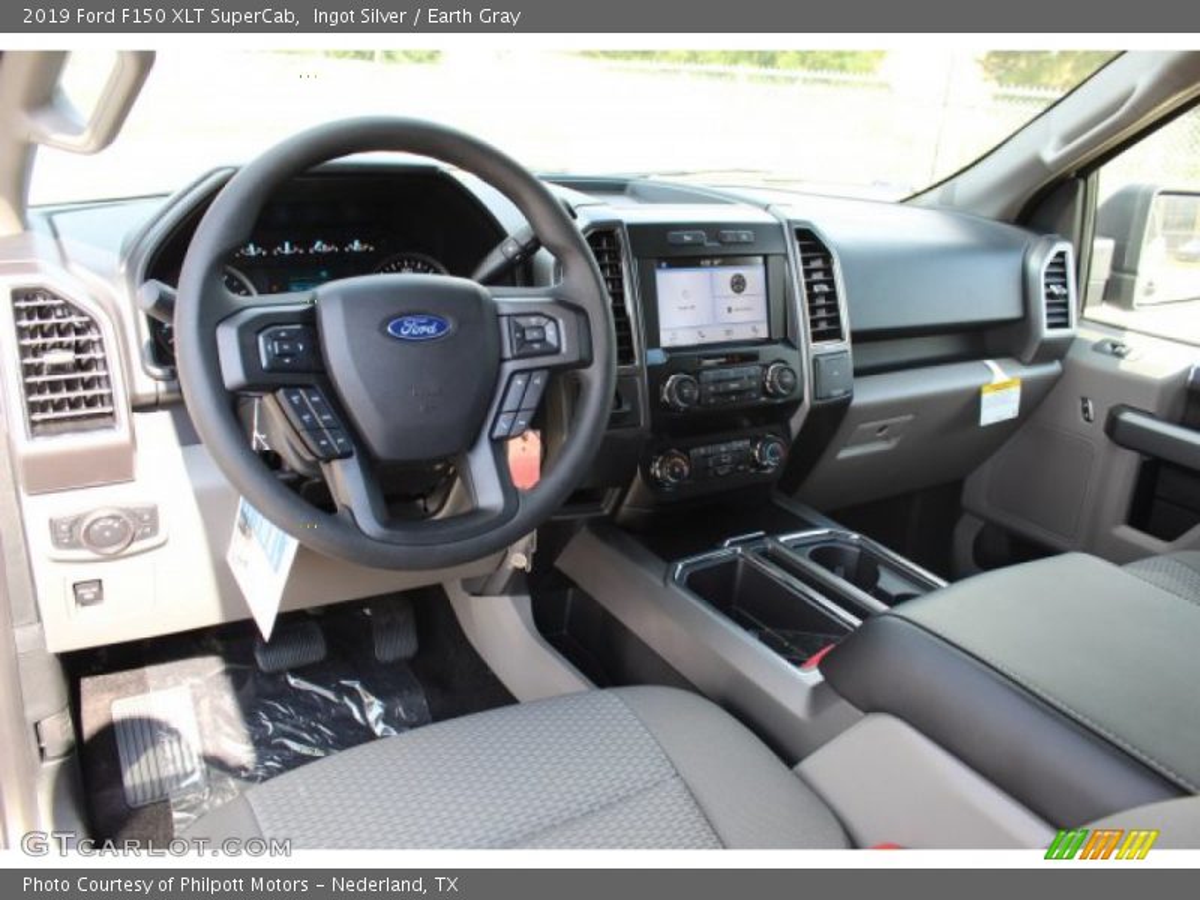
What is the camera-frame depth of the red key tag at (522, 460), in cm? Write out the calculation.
Edge pixels: (526, 430), (530, 489)
Physical span parallel to the image plane: about 9.5 cm
Apparent span = sqrt((530 - 526)^2 + (489 - 430)^2) = 59 px
Focal length: about 1000 px
Depth = focal length * physical span / apparent span = 1000 * 9.5 / 59 = 161.0 cm
